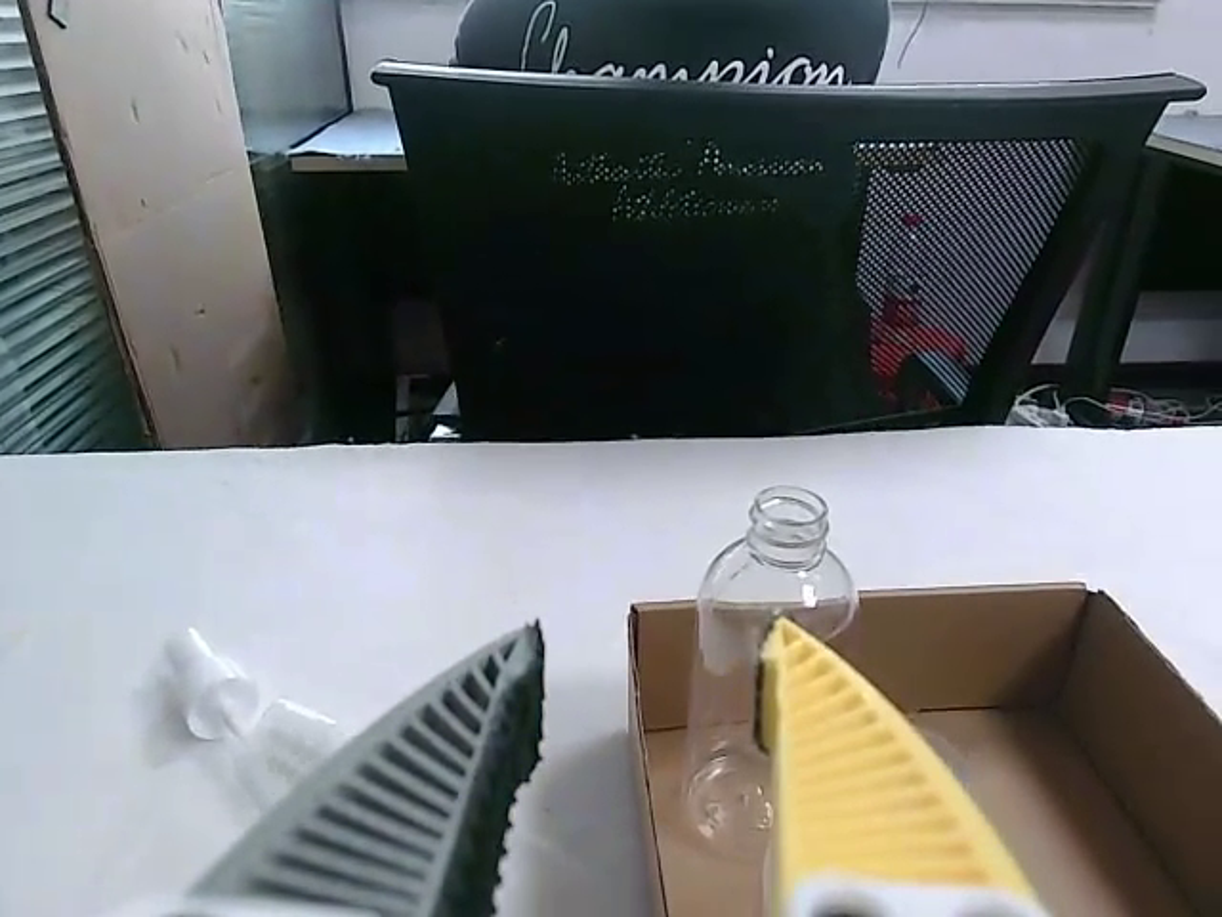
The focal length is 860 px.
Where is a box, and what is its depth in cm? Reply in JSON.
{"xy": [1100, 660], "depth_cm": 30.8}
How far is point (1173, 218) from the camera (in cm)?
216.9
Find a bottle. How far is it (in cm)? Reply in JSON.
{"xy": [772, 581], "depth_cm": 23.9}
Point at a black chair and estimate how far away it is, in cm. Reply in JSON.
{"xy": [764, 249], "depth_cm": 67.7}
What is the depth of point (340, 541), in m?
0.49
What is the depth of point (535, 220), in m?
0.68
